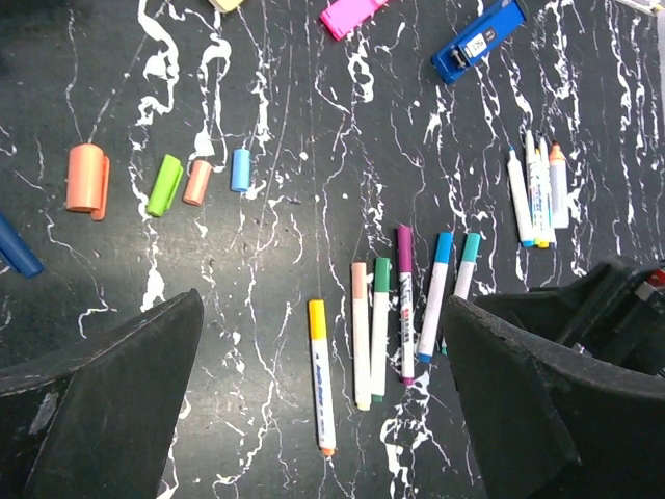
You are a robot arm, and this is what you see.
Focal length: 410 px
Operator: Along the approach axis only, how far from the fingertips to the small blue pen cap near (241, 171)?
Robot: It's 15.8 centimeters.
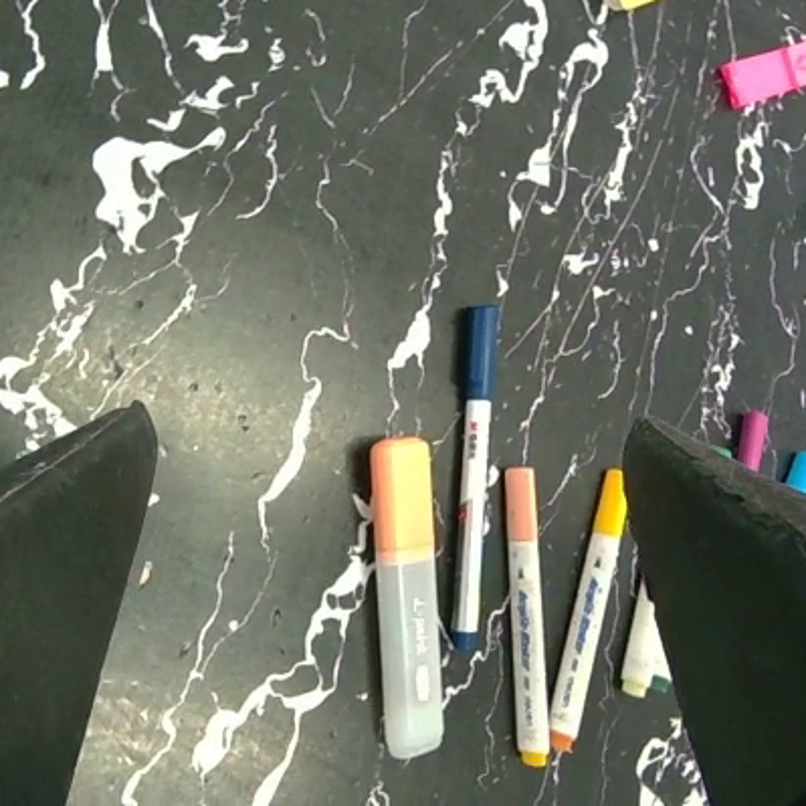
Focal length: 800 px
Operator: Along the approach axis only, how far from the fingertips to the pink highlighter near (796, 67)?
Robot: It's 33.8 centimeters.
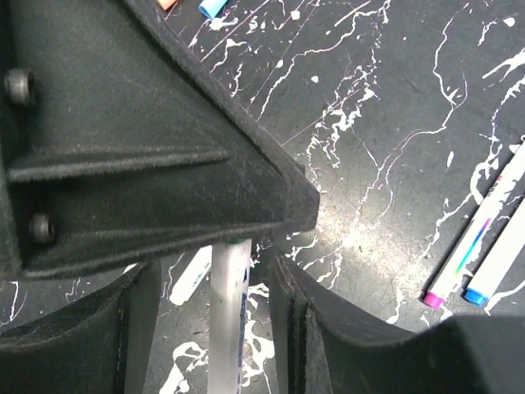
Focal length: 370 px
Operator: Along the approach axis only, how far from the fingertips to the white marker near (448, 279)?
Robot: It's 3.2 centimeters.
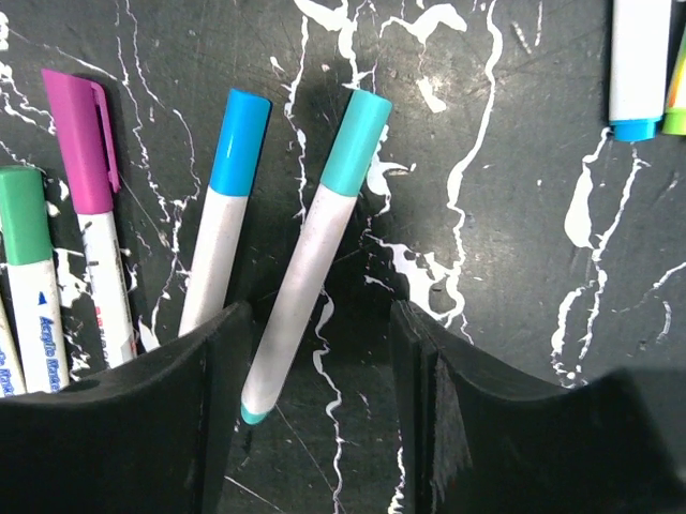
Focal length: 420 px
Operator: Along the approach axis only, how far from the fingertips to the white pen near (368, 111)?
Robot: It's 2.8 centimeters.
